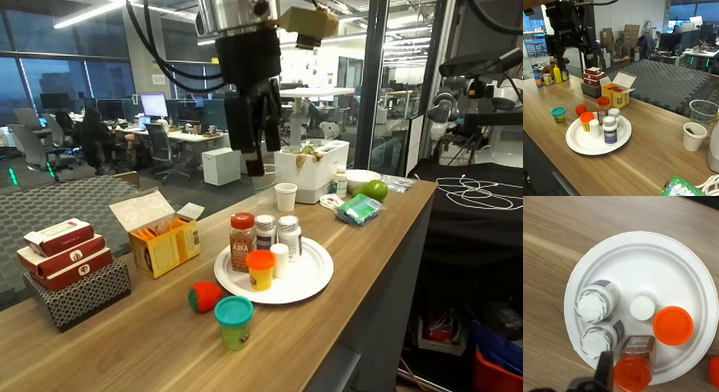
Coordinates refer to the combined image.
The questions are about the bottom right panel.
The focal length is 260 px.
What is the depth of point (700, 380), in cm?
39.4
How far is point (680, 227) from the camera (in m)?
0.348
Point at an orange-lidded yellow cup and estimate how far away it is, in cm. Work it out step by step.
Pixel: (672, 325)
Endpoints: (652, 326), (693, 326)
Apparent size = 693 - 652 = 41 px
Physical size: about 5.0 cm
Distance from the camera = focal length * physical size / apparent size = 260 * 5.0 / 41 = 31.7 cm
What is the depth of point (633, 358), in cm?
29.0
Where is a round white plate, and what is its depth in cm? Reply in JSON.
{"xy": [651, 267], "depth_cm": 36.3}
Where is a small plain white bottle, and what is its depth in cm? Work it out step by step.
Pixel: (642, 307)
Endpoints: (633, 298), (651, 316)
Apparent size = sqrt((651 - 633)^2 + (316 - 298)^2) = 25 px
Physical size: about 3.3 cm
Distance from the camera = focal length * physical size / apparent size = 260 * 3.3 / 25 = 34.3 cm
